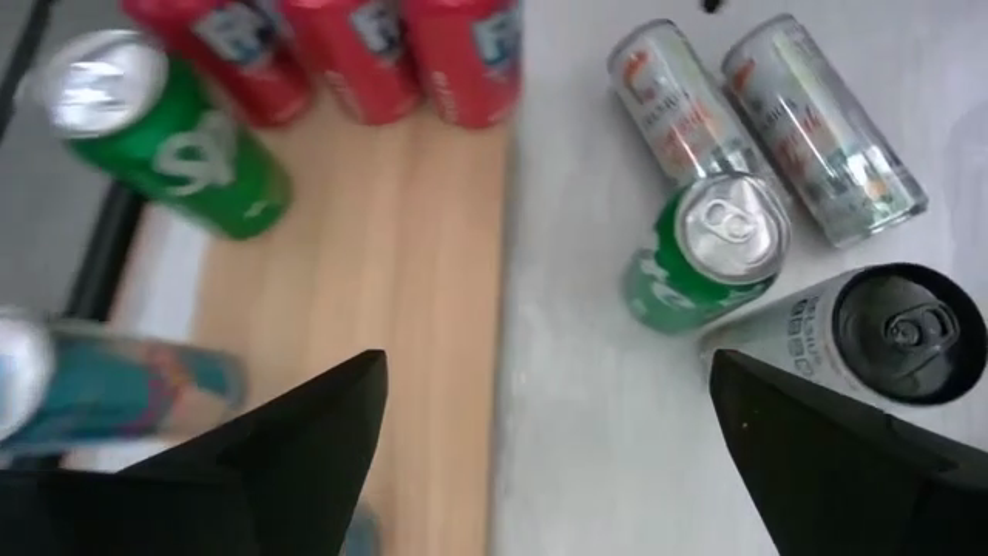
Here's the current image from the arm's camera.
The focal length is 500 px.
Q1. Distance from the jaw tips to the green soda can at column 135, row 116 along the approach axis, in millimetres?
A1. About 127mm along the axis.

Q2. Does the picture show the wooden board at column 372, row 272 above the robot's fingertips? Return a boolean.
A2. True.

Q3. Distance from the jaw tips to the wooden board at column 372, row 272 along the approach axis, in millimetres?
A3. About 201mm along the axis.

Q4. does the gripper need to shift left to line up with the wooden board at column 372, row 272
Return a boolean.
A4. True

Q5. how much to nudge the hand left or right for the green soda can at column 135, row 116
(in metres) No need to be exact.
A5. 0.17m to the left, approximately.

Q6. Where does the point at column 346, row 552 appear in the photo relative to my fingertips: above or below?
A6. In the photo, the point at column 346, row 552 is below the fingertips.

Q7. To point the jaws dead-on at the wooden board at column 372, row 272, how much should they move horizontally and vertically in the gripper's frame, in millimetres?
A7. Shift 90mm to the left and 46mm down.

